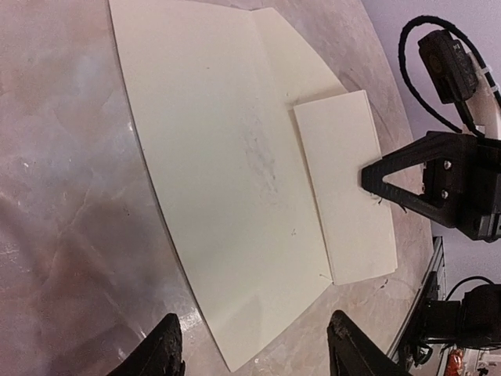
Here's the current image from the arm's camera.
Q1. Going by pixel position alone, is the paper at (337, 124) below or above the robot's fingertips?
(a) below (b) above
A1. b

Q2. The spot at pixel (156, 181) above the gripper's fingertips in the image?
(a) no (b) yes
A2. b

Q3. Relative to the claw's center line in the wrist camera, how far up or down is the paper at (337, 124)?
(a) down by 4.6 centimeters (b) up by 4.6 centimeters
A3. b

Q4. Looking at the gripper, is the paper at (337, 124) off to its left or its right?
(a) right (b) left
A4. a

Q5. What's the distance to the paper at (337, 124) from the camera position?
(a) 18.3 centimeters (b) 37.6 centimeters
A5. a

